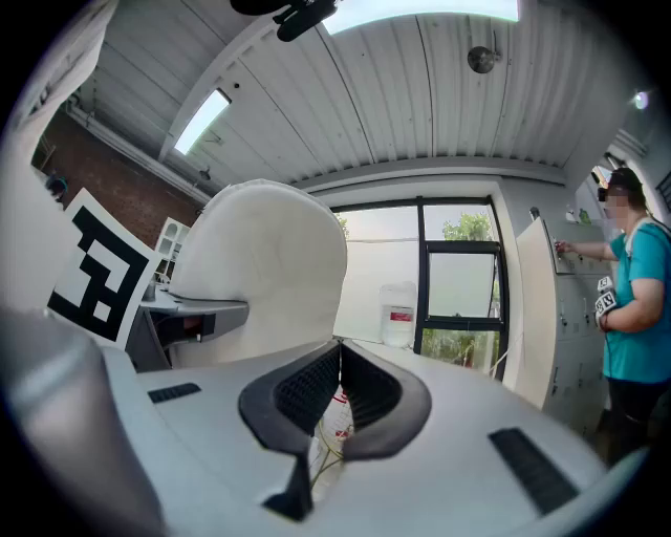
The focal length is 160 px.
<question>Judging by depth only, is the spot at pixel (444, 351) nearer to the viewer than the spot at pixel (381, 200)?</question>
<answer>yes</answer>
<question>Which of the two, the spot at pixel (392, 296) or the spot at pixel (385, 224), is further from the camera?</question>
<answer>Farther: the spot at pixel (385, 224)</answer>
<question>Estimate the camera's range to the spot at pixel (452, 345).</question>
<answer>Looks like 133 cm.</answer>
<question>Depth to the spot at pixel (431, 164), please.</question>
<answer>Looks like 148 cm.</answer>
